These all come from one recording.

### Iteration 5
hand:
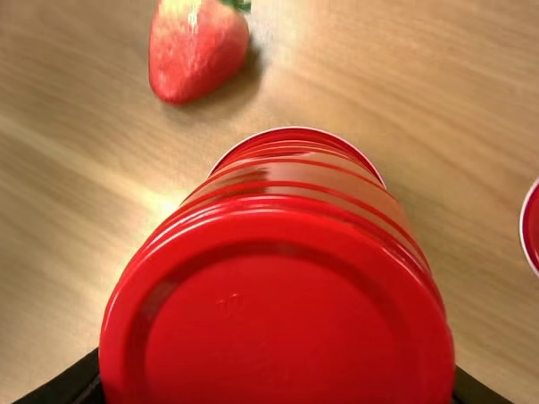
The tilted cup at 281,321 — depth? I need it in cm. 5.9 cm
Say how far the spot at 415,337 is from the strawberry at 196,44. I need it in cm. 19.8 cm
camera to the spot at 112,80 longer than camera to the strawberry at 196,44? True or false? true
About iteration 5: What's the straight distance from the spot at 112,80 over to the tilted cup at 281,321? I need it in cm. 25.6 cm
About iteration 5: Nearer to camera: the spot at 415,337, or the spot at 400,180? the spot at 415,337

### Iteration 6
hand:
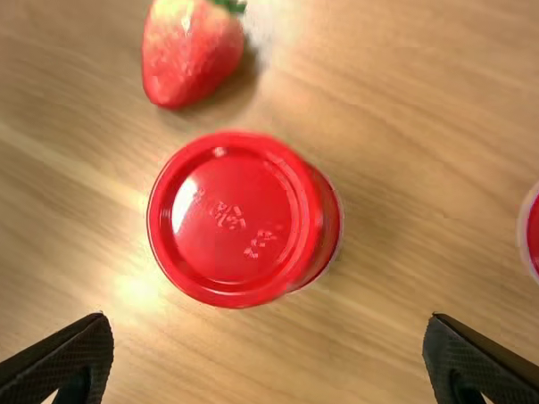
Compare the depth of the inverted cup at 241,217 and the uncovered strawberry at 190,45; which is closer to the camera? the inverted cup
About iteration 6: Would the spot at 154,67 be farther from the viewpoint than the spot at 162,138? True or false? false
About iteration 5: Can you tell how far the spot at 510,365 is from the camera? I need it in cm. 21.0 cm
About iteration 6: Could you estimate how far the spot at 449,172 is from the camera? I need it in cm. 21.9 cm
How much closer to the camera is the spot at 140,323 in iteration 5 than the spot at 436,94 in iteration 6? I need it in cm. 16.1 cm
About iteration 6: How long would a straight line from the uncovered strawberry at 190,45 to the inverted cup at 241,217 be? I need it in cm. 12.7 cm
